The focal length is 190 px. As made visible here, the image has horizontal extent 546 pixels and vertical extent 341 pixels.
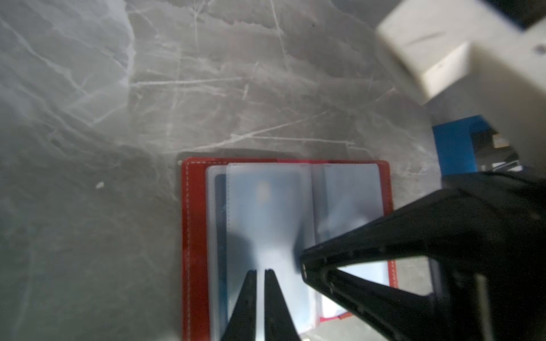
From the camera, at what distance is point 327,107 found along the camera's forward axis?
149 millimetres

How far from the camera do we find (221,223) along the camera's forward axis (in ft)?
0.353

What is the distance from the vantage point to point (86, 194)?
0.094m

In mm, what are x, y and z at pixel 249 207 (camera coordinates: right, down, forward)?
(-8, 19, 112)

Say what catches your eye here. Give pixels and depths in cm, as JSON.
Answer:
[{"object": "card holder", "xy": [195, 221], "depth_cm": 10.8}, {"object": "dark navy card", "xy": [219, 200], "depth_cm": 10.9}, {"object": "small blue tray", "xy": [455, 148], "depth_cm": 17.9}]

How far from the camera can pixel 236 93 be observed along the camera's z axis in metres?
0.125

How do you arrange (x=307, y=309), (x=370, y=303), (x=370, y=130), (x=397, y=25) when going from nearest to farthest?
(x=397, y=25) → (x=370, y=303) → (x=307, y=309) → (x=370, y=130)

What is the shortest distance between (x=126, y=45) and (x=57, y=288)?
120mm

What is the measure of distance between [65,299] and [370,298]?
14.2 centimetres

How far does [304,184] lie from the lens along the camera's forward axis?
12.7cm

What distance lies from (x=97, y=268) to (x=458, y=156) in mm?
283

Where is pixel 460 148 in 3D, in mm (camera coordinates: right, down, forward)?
(183, -20, 176)

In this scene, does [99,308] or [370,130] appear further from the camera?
[370,130]

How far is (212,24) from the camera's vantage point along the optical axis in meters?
0.125

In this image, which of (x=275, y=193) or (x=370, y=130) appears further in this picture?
(x=370, y=130)

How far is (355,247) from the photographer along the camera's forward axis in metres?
0.085

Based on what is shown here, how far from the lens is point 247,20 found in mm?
134
